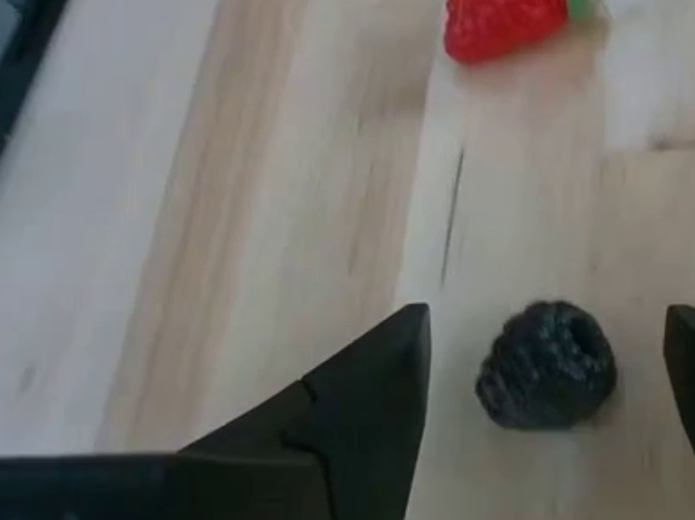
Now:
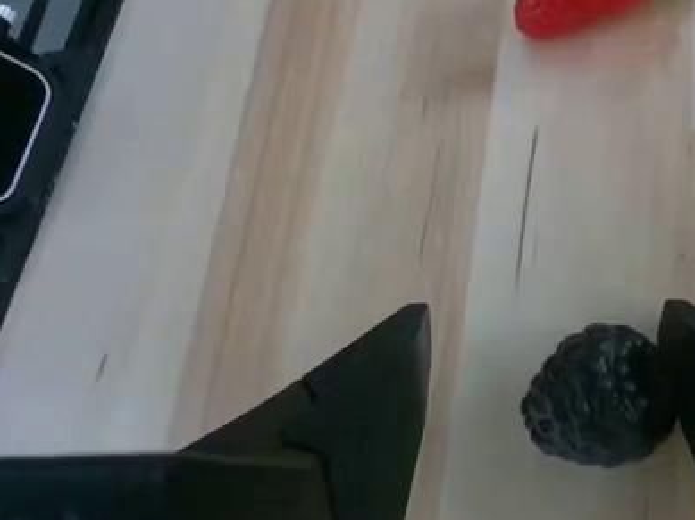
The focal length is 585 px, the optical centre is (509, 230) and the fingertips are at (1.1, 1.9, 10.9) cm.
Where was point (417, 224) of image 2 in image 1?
[349, 236]
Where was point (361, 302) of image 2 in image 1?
[295, 314]
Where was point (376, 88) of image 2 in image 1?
[314, 107]
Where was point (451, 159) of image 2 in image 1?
[383, 175]
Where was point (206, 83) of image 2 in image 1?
[145, 98]
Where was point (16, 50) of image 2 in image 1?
out of view
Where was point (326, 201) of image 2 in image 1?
[262, 215]
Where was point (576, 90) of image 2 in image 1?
[501, 111]
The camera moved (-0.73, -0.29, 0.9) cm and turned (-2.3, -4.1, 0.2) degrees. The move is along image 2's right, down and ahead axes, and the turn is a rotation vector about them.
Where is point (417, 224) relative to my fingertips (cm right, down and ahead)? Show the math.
In image 1: (349, 236)
Lens distortion: small
Without the rotation = (349, 236) rotated by (2.3, 4.1, -0.2) degrees = (393, 213)
Shift in x = 393 - 417 = -24 px
Pixels from centre = 393 - 509 = -116 px
Depth = (focal length * move right - pixels from centre * move ahead) / shift = (585 * (-0.73) - (-116) * 0.9) / (-24) = (-427.05 - (-104.4)) / (-24) = -322.65 / (-24) = 13.4 cm
Right of the camera = (x - centre x) * depth / focal length = (417 - 509) * 13.4 / 585 = -2.1 cm
Down from the camera = (y - centre y) * depth / focal length = (224 - 230) * 13.4 / 585 = -0.1 cm
From the fingertips = (right, down, depth) - fingertips = (-2.1, -0.1, 13.4) - (1.1, 1.9, 10.9) = (-3.2, -2.0, 2.5) cm
Between the fingers? no
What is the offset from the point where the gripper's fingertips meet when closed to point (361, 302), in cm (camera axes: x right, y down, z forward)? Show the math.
In image 1: (295, 314)
Lens distortion: small
Without the rotation = (295, 314) rotated by (2.3, 4.1, -0.2) degrees = (342, 289)
Shift in x = 342 - 361 = -19 px
Pixels from centre = 342 - 509 = -167 px
Depth = (focal length * move right - pixels from centre * move ahead) / shift = (585 * (-0.73) - (-167) * 0.9) / (-19) = (-427.05 - (-150.3)) / (-19) = -276.75 / (-19) = 14.6 cm
Right of the camera = (x - centre x) * depth / focal length = (361 - 509) * 14.6 / 585 = -3.7 cm
Down from the camera = (y - centre y) * depth / focal length = (302 - 230) * 14.6 / 585 = 1.8 cm
From the fingertips = (right, down, depth) - fingertips = (-3.7, 1.8, 14.6) - (1.1, 1.9, 10.9) = (-4.8, -0.1, 3.7) cm
Between the fingers? no
